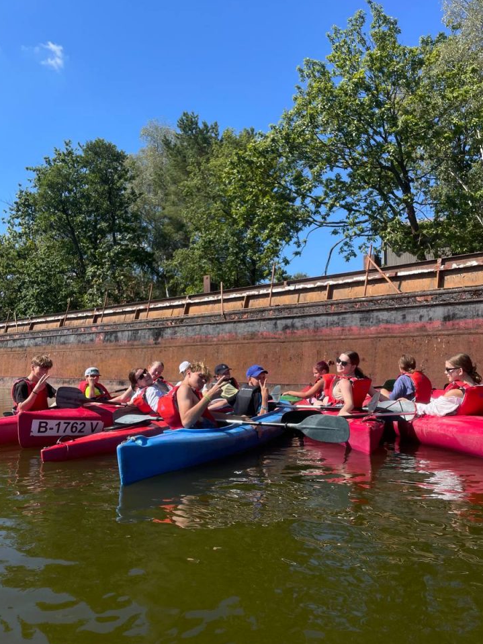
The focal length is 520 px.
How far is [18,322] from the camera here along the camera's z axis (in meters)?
31.2

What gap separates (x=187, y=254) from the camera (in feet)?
99.7

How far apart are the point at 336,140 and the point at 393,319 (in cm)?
1133

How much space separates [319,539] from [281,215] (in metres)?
20.1

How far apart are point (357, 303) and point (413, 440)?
616 cm

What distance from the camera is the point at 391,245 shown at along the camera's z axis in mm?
20622

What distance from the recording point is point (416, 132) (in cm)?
1967

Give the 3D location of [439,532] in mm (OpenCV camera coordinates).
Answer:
(1523, 1621, 3954)

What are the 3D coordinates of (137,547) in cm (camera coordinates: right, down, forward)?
(-77, 166, 378)

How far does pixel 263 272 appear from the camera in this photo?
1141 inches

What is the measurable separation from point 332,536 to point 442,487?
1931mm

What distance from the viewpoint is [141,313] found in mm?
22114

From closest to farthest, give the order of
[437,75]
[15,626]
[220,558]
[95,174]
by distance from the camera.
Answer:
1. [15,626]
2. [220,558]
3. [437,75]
4. [95,174]

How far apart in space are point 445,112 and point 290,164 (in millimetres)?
6509

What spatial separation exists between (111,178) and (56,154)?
4476 mm

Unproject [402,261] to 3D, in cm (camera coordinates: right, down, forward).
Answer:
(919, -346, 2966)

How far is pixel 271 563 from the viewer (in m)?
3.46

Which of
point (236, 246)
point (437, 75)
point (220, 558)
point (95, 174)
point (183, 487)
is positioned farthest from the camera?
point (95, 174)

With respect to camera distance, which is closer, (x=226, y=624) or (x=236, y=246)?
(x=226, y=624)

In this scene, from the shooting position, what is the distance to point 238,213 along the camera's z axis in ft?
79.6

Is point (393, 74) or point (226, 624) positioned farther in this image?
point (393, 74)

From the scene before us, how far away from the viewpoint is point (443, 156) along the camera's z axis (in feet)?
68.4

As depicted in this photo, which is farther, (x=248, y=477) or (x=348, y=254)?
(x=348, y=254)
